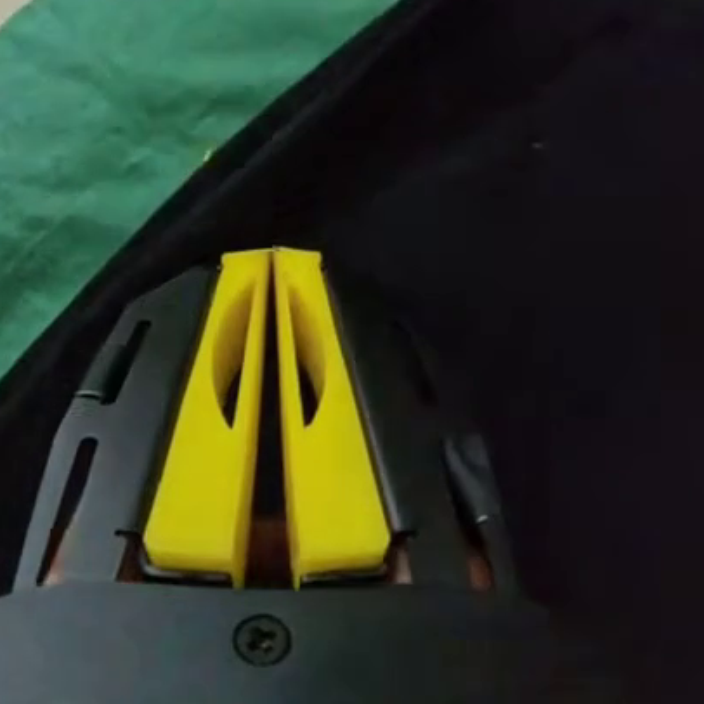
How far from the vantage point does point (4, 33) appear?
226 millimetres

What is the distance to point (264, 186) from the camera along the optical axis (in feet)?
0.65

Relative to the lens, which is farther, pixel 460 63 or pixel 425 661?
pixel 460 63

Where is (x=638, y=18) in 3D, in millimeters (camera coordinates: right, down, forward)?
(164, -169, 202)

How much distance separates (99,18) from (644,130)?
303 mm

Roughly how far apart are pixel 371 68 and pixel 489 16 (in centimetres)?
7.3

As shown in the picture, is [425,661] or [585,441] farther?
[585,441]

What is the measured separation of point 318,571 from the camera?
2.68 inches

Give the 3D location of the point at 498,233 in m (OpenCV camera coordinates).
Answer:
(0.059, -0.046, 0.188)

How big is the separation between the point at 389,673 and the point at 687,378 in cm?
17.7

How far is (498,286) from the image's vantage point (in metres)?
0.18

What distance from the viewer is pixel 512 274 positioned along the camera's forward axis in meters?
0.18

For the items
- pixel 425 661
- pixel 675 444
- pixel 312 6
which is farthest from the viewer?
pixel 312 6

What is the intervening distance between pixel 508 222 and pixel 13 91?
0.921ft

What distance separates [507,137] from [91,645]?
0.716ft

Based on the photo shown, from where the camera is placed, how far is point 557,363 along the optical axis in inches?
6.94

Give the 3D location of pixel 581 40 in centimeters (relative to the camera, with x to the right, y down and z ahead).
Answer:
(12.2, -14.9, 20.2)

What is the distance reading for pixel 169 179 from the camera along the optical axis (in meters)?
0.21

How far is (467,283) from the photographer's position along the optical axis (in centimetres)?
18.5

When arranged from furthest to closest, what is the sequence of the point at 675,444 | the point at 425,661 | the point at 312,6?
the point at 312,6 → the point at 675,444 → the point at 425,661

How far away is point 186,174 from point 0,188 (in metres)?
0.11

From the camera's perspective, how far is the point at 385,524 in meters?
0.07

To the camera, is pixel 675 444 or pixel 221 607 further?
pixel 675 444
